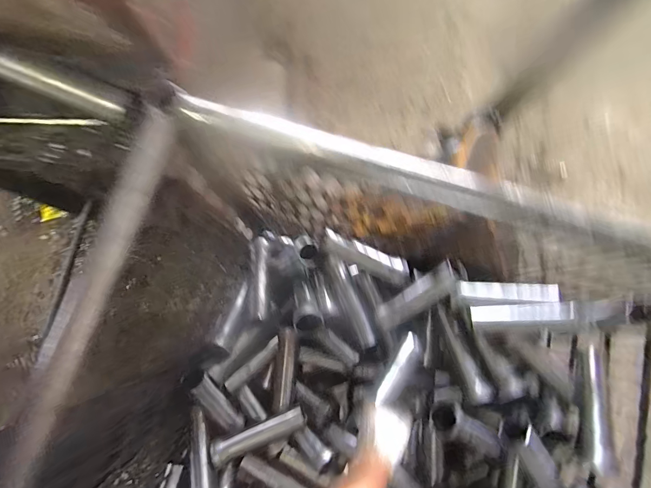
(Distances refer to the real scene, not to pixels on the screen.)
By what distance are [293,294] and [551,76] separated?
113.4cm

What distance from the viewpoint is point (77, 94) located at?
0.512m

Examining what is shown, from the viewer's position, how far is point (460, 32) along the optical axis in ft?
4.068

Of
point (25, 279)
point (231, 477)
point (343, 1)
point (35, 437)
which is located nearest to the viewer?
point (35, 437)

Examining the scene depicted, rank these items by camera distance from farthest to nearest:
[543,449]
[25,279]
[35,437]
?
[25,279], [543,449], [35,437]

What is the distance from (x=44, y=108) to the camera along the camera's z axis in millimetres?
527

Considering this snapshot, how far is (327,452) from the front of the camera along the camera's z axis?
0.702 metres

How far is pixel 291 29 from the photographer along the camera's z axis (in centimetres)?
120.7

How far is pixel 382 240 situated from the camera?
2.190 ft

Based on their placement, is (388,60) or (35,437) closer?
(35,437)

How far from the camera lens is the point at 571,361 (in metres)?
0.697

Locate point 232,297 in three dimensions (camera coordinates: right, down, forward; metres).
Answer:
(-0.193, 0.111, 0.742)

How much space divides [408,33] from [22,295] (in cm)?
147.8

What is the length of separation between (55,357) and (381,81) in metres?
1.153

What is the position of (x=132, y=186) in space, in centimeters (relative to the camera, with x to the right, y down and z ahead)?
(-20.2, -6.0, 37.5)

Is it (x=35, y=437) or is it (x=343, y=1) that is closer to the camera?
(x=35, y=437)

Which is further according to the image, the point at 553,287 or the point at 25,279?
the point at 25,279

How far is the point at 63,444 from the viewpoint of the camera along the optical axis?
16.50 inches

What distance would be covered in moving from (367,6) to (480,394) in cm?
123.5

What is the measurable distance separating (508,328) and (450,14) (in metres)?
1.143

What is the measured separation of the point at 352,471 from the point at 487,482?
1.200 ft

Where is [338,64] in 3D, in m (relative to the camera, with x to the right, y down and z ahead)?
(0.045, -0.611, 1.204)

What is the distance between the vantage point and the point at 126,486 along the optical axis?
591mm
